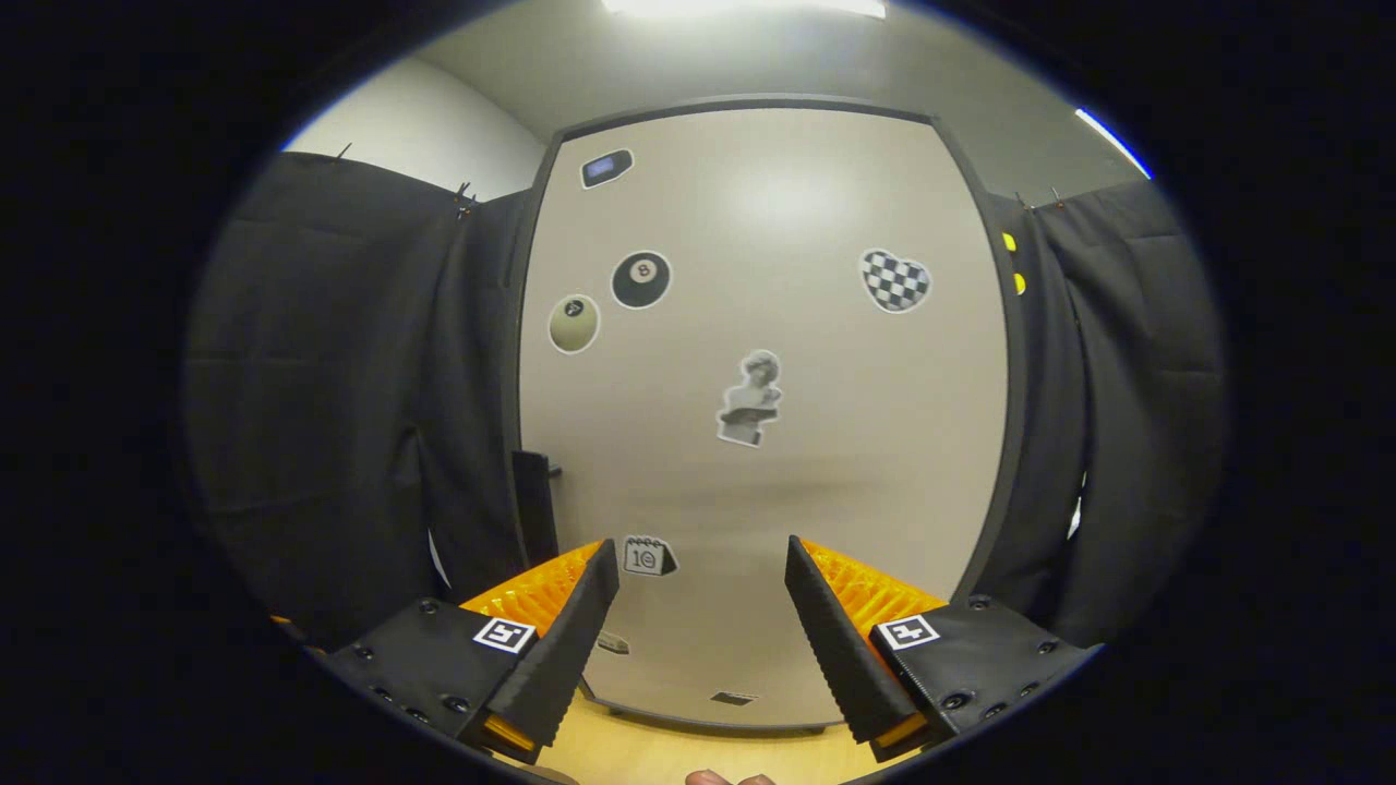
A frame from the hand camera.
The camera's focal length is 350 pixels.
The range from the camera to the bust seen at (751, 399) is 214 millimetres.
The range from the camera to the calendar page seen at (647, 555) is 237 millimetres.
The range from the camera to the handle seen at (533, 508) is 213 millimetres.
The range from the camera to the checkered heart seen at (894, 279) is 189 millimetres.
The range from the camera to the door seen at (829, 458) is 205 millimetres.
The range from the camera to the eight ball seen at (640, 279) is 229 millimetres.
